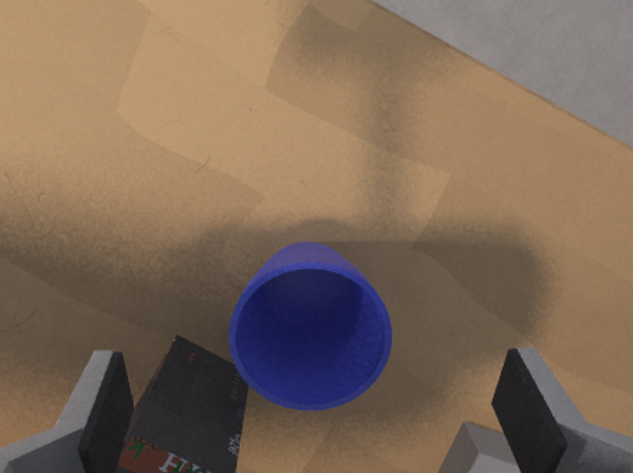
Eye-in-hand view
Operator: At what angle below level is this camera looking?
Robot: approx. 72 degrees
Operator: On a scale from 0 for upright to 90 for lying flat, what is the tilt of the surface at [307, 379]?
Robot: approx. 9 degrees
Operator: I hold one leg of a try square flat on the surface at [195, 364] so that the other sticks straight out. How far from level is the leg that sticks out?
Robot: approx. 0 degrees
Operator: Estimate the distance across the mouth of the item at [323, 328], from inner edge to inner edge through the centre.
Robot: approx. 2 inches
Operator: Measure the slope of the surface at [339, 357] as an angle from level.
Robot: approx. 80 degrees
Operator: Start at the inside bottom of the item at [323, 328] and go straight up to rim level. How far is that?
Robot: approx. 2 inches
